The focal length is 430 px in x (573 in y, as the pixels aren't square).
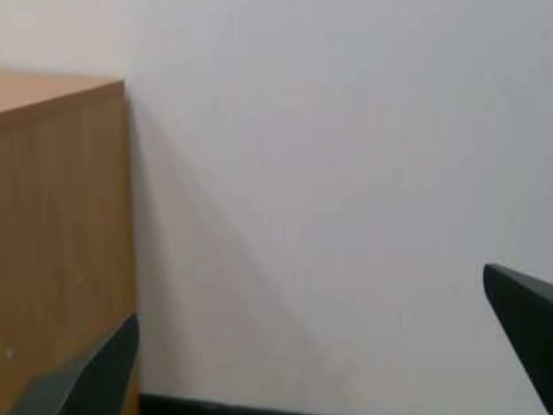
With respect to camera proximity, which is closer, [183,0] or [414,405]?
[183,0]

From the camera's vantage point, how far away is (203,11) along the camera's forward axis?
22.62 inches

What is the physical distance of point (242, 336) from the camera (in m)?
0.674

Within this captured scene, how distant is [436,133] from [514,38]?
0.127m

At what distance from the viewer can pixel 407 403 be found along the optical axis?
677 mm

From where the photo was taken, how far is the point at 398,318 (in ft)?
2.117

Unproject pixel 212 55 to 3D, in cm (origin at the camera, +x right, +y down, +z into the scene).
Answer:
(-8.5, -15.2, 58.5)

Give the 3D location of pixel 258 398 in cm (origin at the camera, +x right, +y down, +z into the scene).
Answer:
(-2.9, 23.6, 69.7)

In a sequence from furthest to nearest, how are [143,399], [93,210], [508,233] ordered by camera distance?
[143,399] > [508,233] > [93,210]

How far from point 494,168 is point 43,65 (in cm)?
63.1

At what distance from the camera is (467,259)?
615 millimetres

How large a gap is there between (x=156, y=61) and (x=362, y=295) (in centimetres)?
38.6

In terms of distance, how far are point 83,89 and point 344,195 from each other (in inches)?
13.67

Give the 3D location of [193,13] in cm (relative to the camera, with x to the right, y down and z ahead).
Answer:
(-10.8, -19.1, 57.6)

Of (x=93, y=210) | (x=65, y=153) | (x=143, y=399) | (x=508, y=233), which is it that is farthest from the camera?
(x=143, y=399)

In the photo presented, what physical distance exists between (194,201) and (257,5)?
221 millimetres

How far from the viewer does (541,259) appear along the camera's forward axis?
0.605 meters

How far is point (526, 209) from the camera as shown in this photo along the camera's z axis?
59.2 cm

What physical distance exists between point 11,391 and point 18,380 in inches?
0.43

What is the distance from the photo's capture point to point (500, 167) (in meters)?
0.583

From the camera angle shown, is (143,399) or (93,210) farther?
(143,399)

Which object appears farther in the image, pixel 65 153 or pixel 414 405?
pixel 414 405

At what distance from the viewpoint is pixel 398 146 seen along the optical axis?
59.0 centimetres
